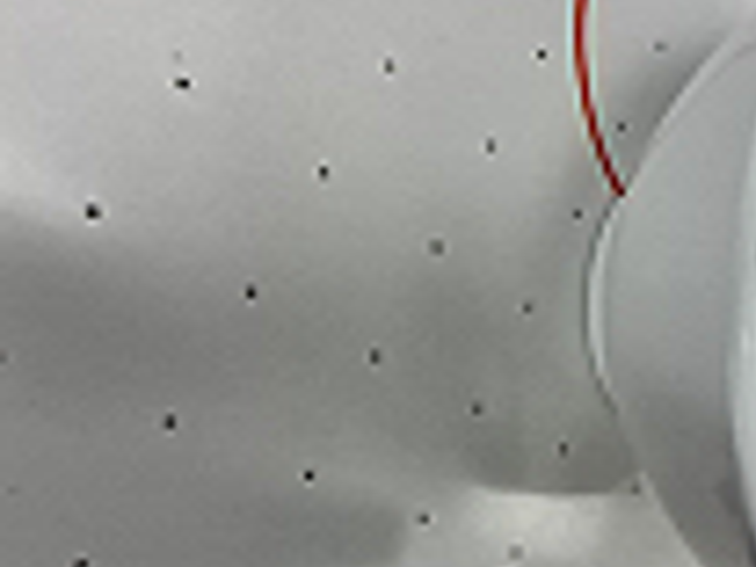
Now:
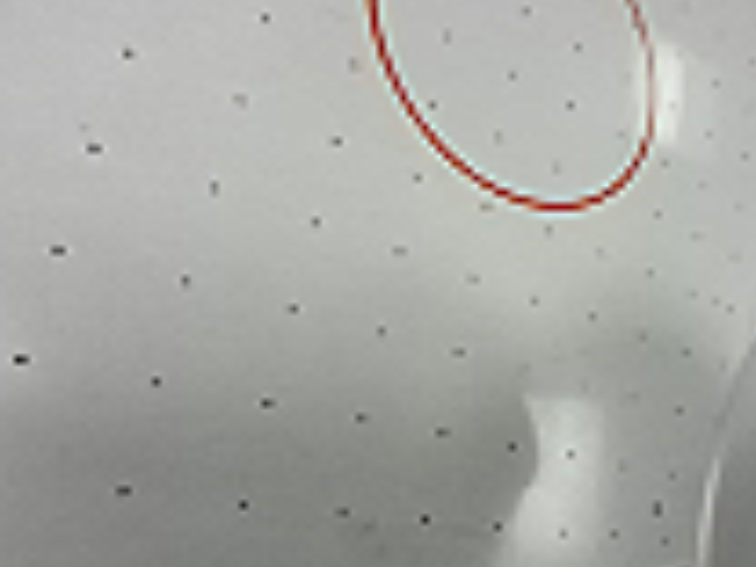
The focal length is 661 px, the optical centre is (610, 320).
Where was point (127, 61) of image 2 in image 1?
out of view
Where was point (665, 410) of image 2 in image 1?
out of view
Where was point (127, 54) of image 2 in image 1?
out of view
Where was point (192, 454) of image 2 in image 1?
[137, 541]
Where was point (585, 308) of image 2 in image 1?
hidden
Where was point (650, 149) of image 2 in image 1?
out of view
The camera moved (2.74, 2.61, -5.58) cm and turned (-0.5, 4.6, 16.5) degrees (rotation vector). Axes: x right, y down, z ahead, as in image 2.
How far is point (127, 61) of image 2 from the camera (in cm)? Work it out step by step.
Same point in image 1: out of view, so can't triangulate
Depth ≈ 16.1 cm
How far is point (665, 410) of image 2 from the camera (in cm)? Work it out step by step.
Same point in image 1: out of view, so can't triangulate
Depth ≈ 26.4 cm
